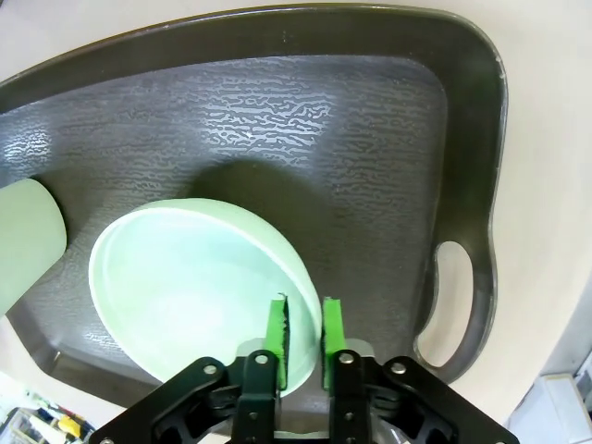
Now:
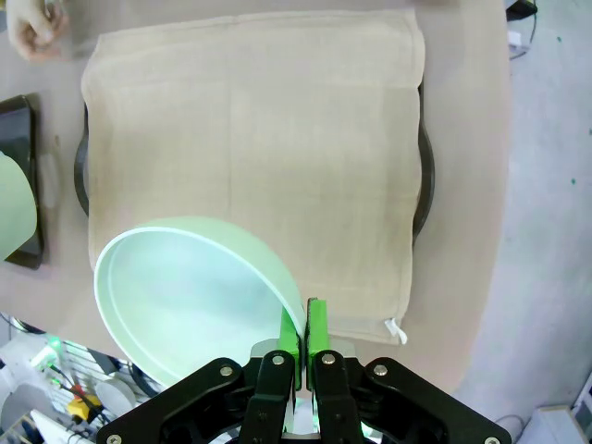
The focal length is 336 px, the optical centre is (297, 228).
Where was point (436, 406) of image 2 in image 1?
on the gripper
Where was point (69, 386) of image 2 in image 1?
[56, 406]
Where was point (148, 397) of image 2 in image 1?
hidden
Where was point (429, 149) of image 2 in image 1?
[493, 280]
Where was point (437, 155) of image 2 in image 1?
[497, 254]
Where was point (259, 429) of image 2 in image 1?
on the gripper
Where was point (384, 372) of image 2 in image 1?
on the gripper
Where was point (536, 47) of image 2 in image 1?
out of view
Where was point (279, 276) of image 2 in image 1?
moved
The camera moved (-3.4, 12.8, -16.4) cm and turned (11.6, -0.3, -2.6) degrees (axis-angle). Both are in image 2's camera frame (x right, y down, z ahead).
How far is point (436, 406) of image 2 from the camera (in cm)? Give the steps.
Match in image 1: it moves with the camera, so can't triangulate
Estimated depth ≈ 8.1 cm
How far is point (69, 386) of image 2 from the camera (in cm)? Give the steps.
Match in image 1: (56, 406)
Lens distortion: too large to triangulate
Estimated depth ≈ 70.6 cm
